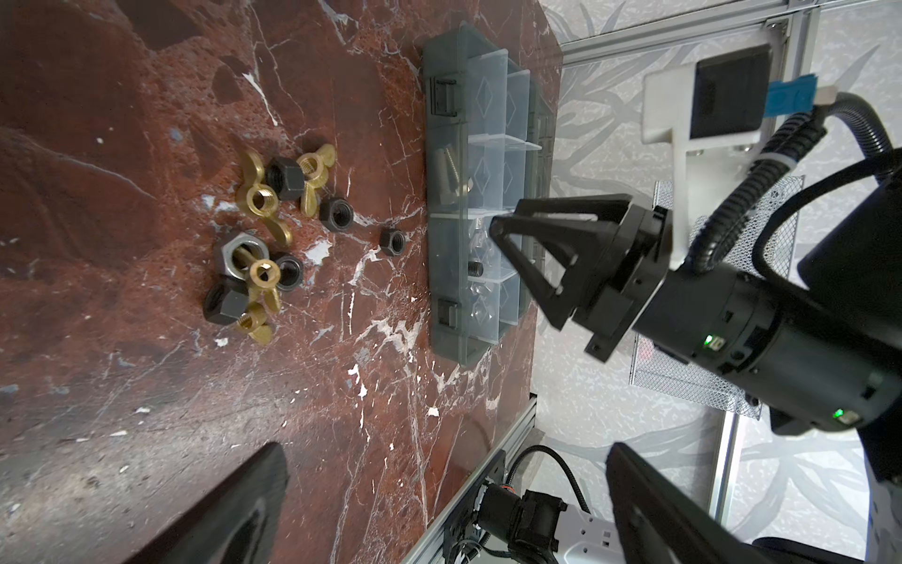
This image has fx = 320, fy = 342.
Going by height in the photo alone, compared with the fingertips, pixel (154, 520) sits lower.
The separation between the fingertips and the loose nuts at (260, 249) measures 15.1 cm.
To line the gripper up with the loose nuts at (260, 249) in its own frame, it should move 10.6 cm left and 2.2 cm up.
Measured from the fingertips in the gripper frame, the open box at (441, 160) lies 0.6 cm left, 4.8 cm up and 25.2 cm forward.
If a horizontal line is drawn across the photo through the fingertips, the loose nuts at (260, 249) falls above it.
